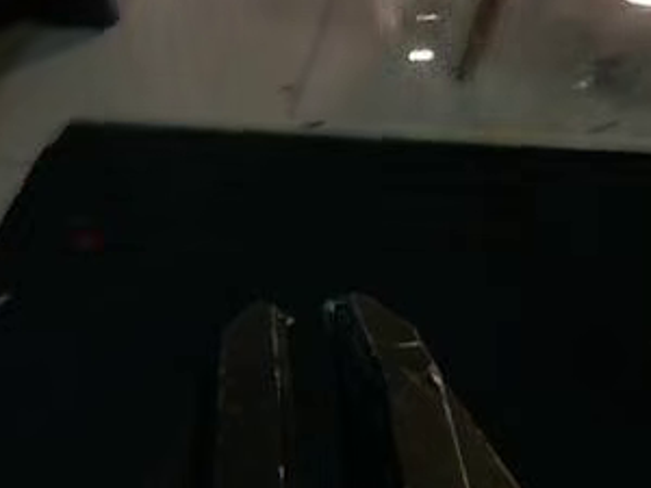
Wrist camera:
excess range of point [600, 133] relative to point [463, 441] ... 104.1 centimetres.
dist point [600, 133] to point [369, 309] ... 108.6 centimetres.
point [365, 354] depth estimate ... 9.0 centimetres.
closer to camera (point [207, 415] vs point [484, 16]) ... Point [207, 415].
